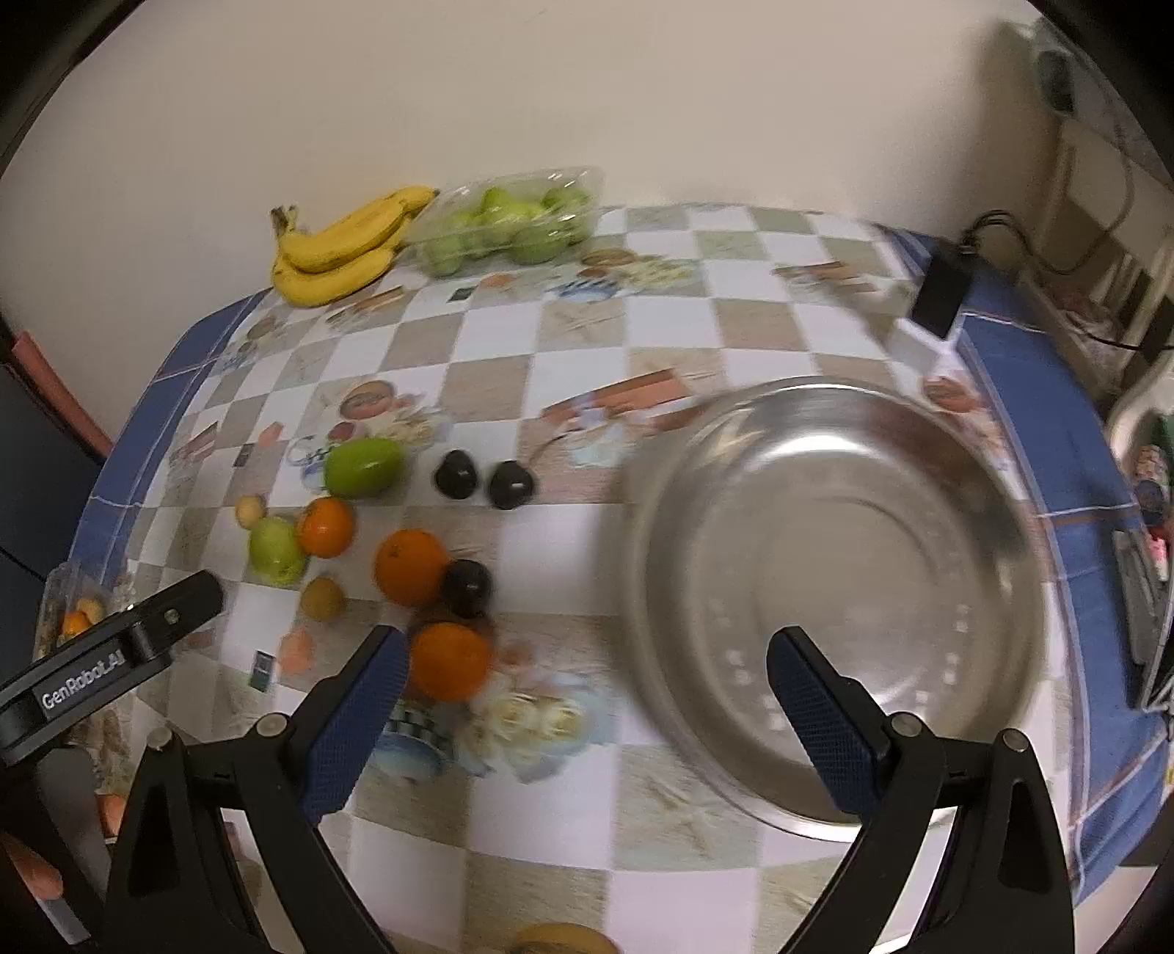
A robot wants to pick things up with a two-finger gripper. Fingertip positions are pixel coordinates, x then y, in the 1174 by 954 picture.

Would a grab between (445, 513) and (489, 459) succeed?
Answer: Yes

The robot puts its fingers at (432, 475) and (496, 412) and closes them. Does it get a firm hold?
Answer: No

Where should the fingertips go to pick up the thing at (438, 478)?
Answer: [[459, 528], [465, 440]]

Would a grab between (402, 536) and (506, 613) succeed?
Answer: Yes

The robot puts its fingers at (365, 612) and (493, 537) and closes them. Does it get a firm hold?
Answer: Yes

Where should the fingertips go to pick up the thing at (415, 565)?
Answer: [[430, 632], [454, 526]]

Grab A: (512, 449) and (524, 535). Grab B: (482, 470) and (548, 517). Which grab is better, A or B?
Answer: A

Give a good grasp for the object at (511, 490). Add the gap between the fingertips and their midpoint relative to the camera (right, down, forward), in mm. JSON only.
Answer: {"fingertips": [[473, 513], [553, 472]], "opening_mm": 50, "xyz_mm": [-39, -7, 245]}

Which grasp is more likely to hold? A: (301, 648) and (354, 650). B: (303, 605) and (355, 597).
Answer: B

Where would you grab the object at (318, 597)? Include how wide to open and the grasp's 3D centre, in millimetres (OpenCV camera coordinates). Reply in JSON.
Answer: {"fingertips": [[299, 647], [357, 556]], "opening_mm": 67, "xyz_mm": [-149, 56, 226]}

